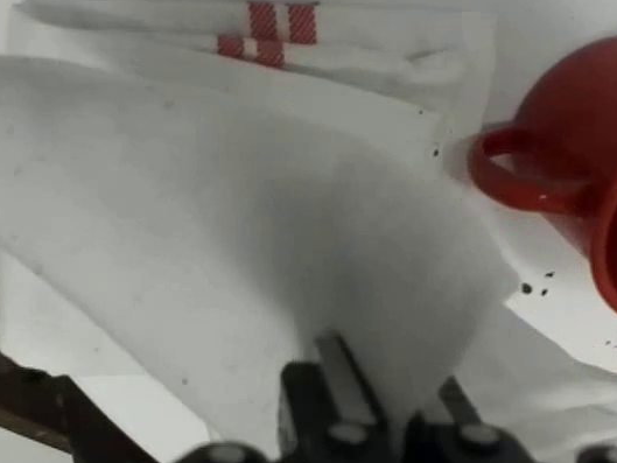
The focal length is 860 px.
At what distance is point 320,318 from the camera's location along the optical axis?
16.3cm

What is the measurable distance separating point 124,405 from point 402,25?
0.699 feet

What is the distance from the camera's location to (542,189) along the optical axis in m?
0.320

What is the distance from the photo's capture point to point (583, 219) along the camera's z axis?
0.321m

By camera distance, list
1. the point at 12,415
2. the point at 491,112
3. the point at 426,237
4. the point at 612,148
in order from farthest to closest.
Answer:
1. the point at 12,415
2. the point at 491,112
3. the point at 612,148
4. the point at 426,237

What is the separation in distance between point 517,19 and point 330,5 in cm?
7.6

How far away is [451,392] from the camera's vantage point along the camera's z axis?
147mm

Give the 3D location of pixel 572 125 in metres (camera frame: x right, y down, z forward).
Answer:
(0.096, -0.038, 0.336)

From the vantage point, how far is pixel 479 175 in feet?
1.095

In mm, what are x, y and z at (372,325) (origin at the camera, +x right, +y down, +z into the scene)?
(11, 17, 158)

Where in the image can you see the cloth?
[201,196]

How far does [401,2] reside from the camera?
1.099ft

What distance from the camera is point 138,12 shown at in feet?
1.014

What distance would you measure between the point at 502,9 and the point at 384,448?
254 millimetres

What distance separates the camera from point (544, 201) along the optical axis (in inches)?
12.58

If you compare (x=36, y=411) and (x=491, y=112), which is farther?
(x=36, y=411)

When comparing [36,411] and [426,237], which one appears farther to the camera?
[36,411]

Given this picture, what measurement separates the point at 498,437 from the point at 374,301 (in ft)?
0.119
